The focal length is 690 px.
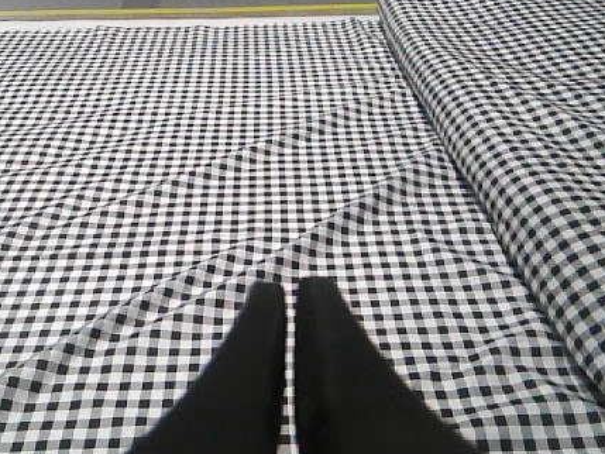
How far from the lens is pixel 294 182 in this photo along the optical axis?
92.5cm

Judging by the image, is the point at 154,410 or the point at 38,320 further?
the point at 38,320

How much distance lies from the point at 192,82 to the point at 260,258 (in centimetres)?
49.8

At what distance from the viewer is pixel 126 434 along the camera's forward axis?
616 mm

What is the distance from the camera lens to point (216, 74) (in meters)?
1.211

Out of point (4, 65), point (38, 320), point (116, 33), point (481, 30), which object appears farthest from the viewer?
point (116, 33)

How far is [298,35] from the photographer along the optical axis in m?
1.354

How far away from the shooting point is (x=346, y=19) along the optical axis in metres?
1.426

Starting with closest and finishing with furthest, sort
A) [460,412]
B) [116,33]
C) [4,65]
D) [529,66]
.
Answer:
[460,412] → [529,66] → [4,65] → [116,33]

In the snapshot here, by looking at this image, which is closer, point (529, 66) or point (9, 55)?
point (529, 66)

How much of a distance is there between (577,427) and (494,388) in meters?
0.073

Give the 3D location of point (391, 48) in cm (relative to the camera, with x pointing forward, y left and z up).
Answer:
(126.9, -16.7, 33.2)

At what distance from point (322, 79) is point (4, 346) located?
2.277 feet

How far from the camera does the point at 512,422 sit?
61.8cm

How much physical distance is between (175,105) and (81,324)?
0.494 metres

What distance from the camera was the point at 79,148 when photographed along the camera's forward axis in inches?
39.58

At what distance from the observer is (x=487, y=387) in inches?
25.64

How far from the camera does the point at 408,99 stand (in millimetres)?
1099

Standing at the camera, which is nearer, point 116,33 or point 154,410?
point 154,410

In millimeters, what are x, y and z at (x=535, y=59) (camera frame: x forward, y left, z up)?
(1062, -361, 259)

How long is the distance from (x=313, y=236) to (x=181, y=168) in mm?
243

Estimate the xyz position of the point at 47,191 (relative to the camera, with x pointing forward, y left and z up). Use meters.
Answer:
(0.921, 0.340, 0.048)

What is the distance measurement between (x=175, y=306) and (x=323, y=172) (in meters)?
0.305
